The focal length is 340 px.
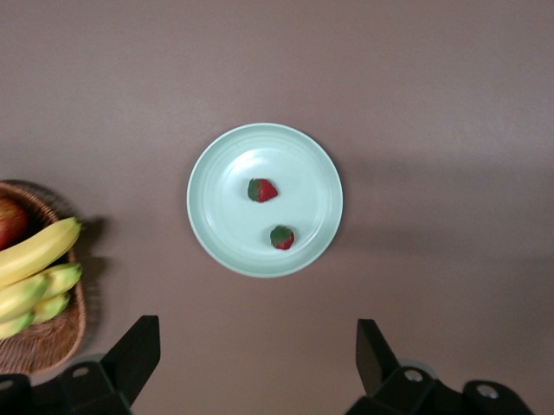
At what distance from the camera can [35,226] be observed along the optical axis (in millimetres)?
447

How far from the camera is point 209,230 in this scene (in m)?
0.45

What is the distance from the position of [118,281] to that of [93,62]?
11.63 inches

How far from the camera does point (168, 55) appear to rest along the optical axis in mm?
419

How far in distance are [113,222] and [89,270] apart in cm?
8.2

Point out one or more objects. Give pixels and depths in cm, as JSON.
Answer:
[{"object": "wicker fruit basket", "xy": [53, 341], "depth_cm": 48.6}]

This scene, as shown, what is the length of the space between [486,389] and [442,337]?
17.53 inches

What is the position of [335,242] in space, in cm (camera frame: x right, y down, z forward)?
(7.6, 4.3, 45.9)

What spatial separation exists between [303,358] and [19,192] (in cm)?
44.4

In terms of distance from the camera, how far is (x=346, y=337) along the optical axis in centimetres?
48.6

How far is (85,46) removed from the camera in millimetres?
419

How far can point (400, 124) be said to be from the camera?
42.8cm

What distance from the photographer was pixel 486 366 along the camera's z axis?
489 mm

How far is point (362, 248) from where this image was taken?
1.510 feet

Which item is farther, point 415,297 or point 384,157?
point 415,297

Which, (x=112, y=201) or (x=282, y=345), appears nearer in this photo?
(x=112, y=201)

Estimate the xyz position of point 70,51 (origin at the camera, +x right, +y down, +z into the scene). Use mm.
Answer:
(-264, -202, 420)

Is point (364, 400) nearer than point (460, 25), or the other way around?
point (364, 400)
